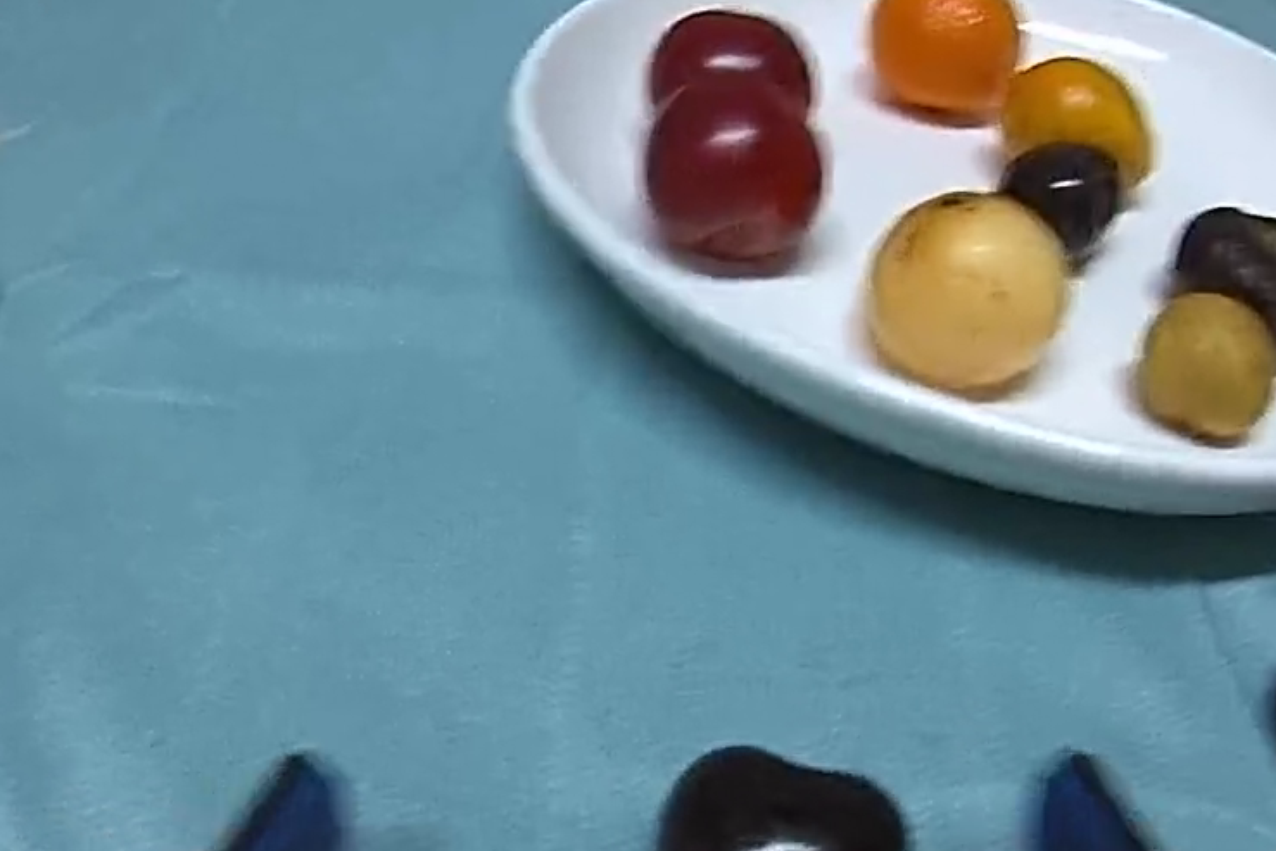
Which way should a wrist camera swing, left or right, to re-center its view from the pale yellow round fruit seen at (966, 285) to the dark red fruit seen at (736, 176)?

left

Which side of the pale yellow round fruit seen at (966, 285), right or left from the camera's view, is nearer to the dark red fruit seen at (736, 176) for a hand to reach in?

left

